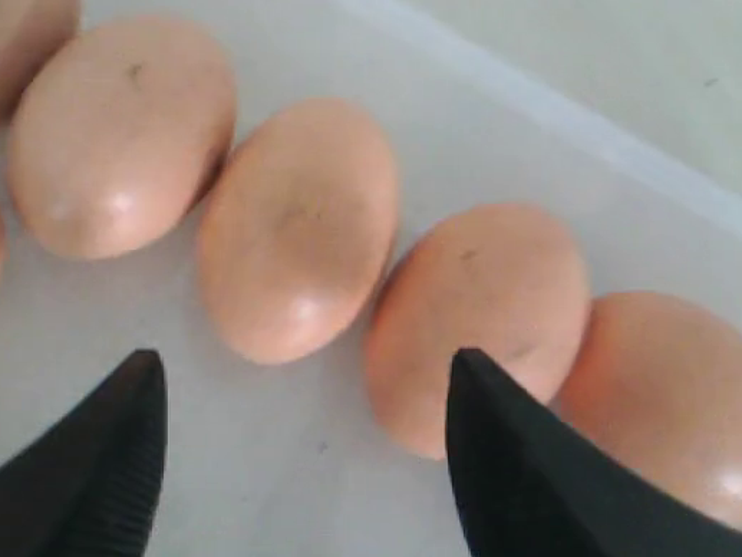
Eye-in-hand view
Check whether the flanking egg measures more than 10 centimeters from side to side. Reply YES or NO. NO
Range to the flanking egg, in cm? 13.9
